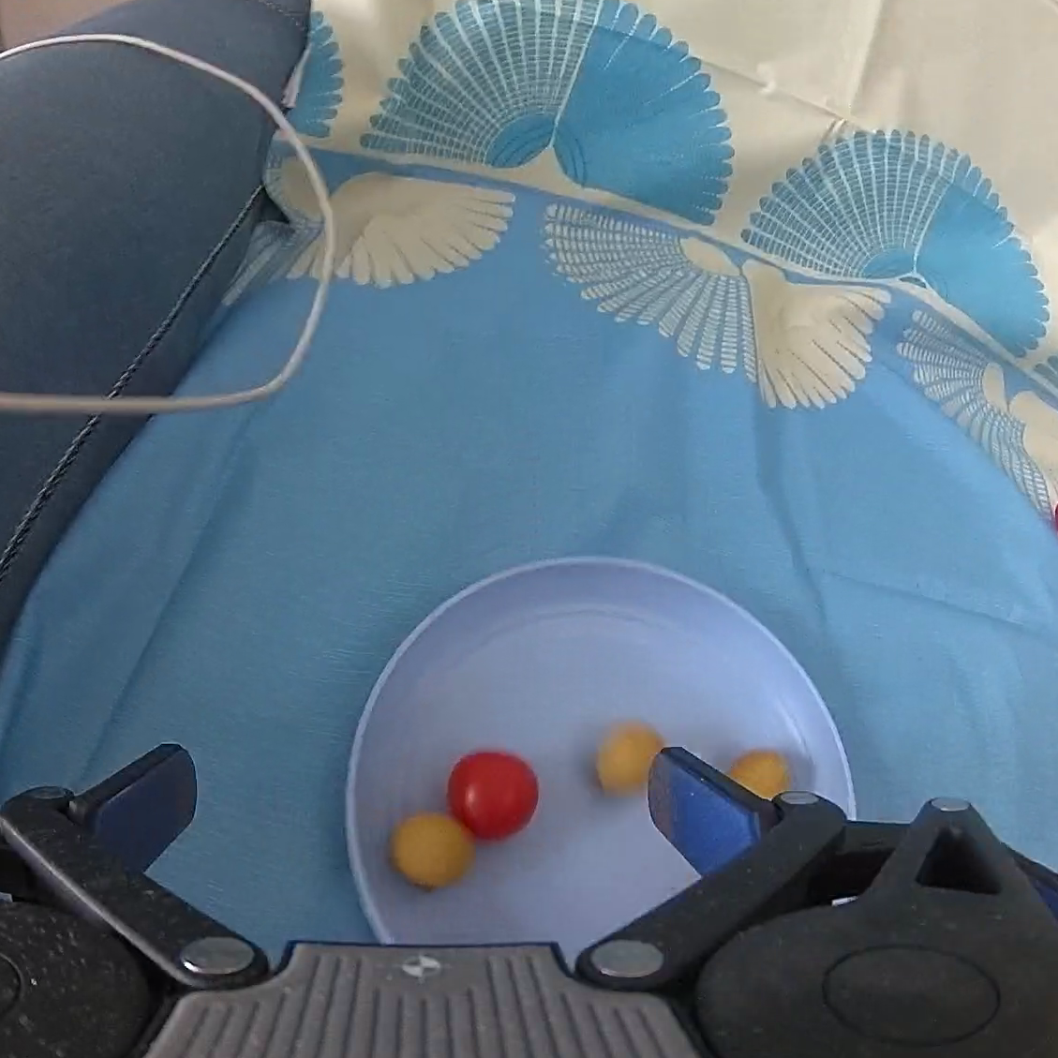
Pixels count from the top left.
- nearer the camera, the pale blue plate located at 531,662 or the red tomato located at 495,788: The red tomato.
- grip width for the red tomato located at 495,788: 2.9 cm.
- 3D distance between the red tomato located at 495,788 and the pale blue plate located at 531,662: 5.8 cm.
